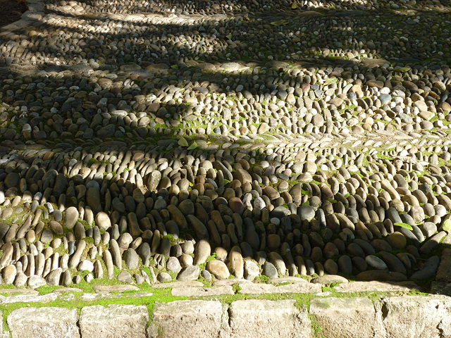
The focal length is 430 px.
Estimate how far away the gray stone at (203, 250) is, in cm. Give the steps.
Edge pixels: (203, 239), (199, 264)
Physical size ≈ 14.8 cm
Apparent size = √((203 - 199)² + (264 - 239)²) = 25 px
Depth = focal length × physical size / apparent size = 430 × 14.8 / 25 = 254.6 cm
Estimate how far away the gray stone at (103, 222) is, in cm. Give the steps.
Edge pixels: (97, 213), (108, 228)
Physical size ≈ 11.3 cm
Apparent size = √((108 - 97)² + (228 - 213)²) = 19 px
Depth = focal length × physical size / apparent size = 430 × 11.3 / 19 = 255.7 cm
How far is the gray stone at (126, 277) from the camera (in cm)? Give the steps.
Edge pixels: (116, 278), (132, 278)
Physical size ≈ 8.5 cm
Apparent size = 132 - 116 = 16 px
Depth = focal length × physical size / apparent size = 430 × 8.5 / 16 = 228.4 cm
